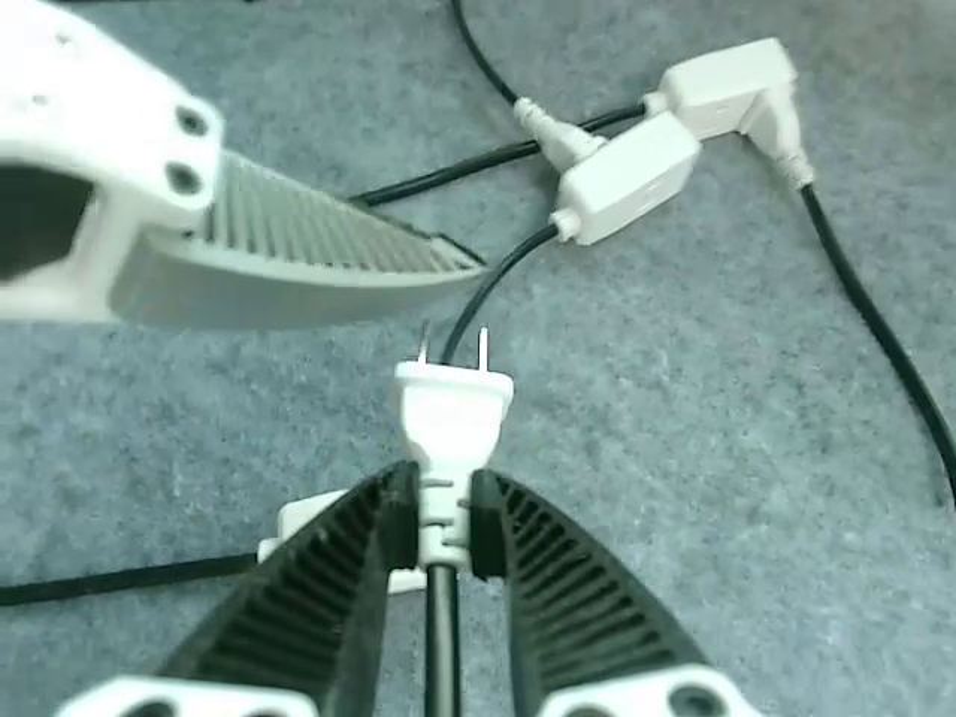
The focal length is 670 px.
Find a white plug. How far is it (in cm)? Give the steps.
Pixel: (643, 168)
Opposite edges: (554, 223), (693, 136)
Size in pixels = √((693 - 554)² + (223 - 136)²) = 164 px
True size ≈ 5.6 cm
Depth = focal length · true size / size in pixels = 670 · 5.6 / 164 = 22.9 cm
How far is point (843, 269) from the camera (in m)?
0.246
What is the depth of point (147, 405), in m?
0.211
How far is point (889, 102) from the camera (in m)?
0.287
